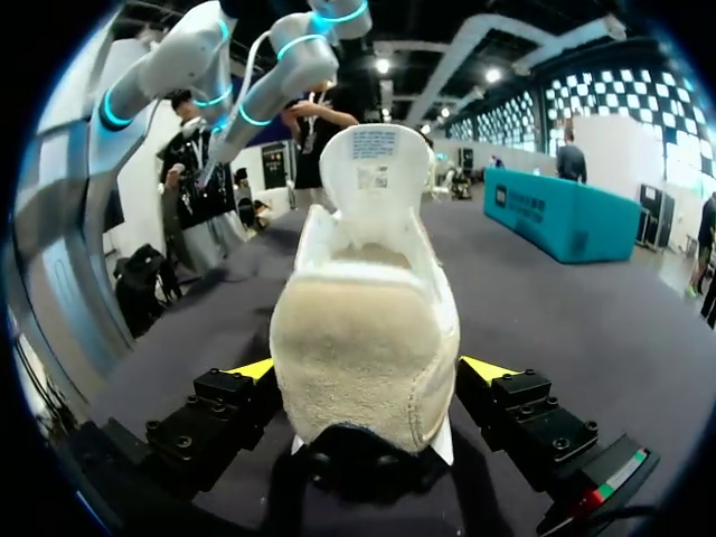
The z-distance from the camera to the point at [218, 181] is 112.0 centimetres.
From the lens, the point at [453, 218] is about 57.6 centimetres away.
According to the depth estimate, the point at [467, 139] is 578.3 centimetres from the camera.
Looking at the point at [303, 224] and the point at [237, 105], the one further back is the point at [303, 224].
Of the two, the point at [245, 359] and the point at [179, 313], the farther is the point at [179, 313].
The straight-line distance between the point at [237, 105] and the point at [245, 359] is 54.8 centimetres.
